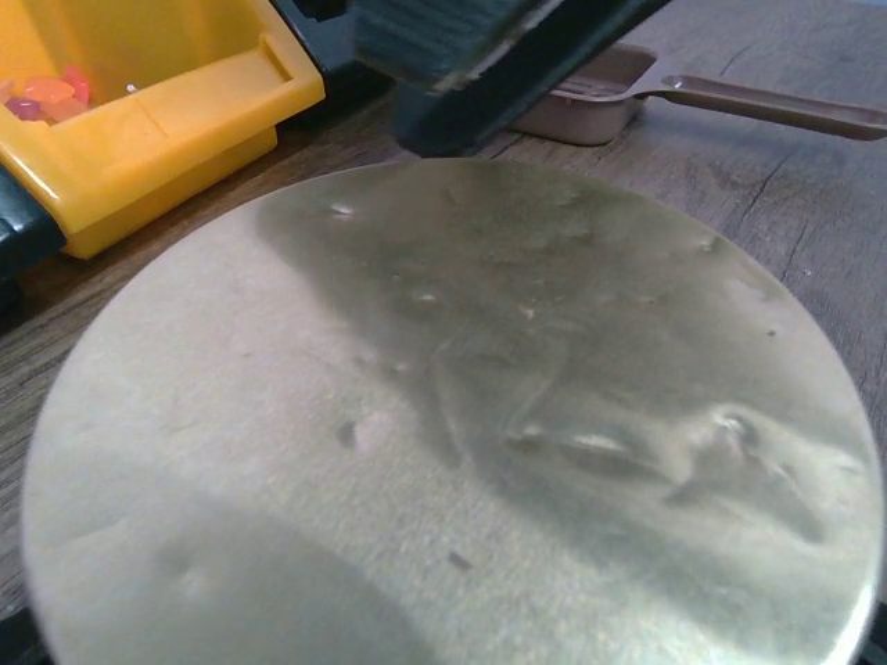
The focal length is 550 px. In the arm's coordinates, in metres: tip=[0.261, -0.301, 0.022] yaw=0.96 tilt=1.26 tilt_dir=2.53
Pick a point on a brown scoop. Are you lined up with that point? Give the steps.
Brown scoop: pixel (596, 103)
Going straight down, the gripper lands at: (451, 576)
Error right in the image ≈ 0.061 m
Error up in the image ≈ 0.189 m
Image right, in the arm's axes = (cos(yaw), sin(yaw)) = (cos(0.96), sin(0.96)) = (0.574, 0.819)
Image up, in the arm's axes = (-sin(yaw), cos(yaw)) = (-0.819, 0.574)
Move = error right * image right + error up * image up = 0.061 * (0.574, 0.819) + 0.189 * (-0.819, 0.574) = (-0.120, 0.158) m
New position = tip + move = (0.261, -0.301) + (-0.120, 0.158) = (0.141, -0.143) m
Length of the move = sqrt((-0.120)^2 + 0.158^2) = 0.198 m
Lined up (within 0.02 m)? 0.198 >= 0.02, so no
